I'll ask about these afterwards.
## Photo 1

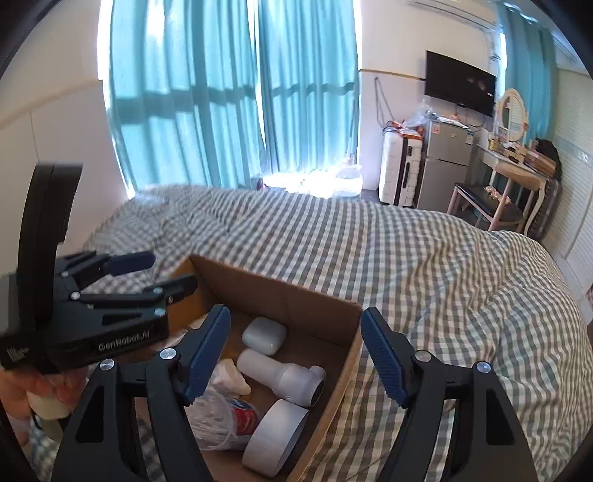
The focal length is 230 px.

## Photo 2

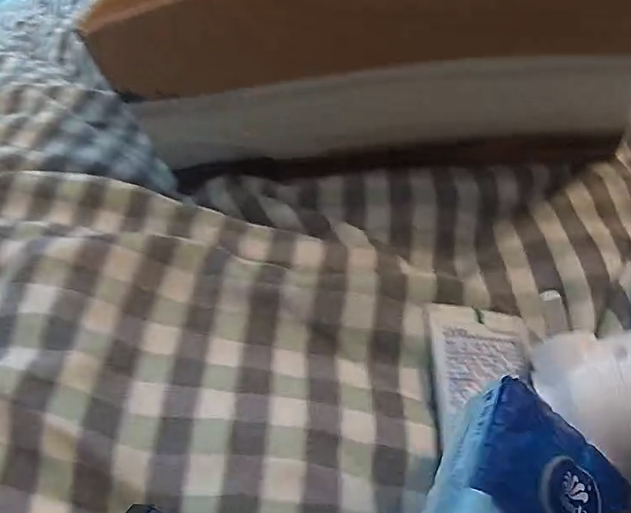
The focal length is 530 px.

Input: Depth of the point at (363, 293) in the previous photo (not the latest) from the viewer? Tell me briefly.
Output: Roughly 31.7cm from the viewpoint.
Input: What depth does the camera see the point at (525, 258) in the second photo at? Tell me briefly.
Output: 18.6cm.
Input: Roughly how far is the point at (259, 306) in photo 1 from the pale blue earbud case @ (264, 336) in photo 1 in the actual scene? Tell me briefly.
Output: About 3.9cm, straight-line.
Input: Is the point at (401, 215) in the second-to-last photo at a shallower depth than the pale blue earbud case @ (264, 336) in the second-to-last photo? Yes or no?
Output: no
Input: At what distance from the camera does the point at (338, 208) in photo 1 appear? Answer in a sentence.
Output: It's about 48.8cm away.
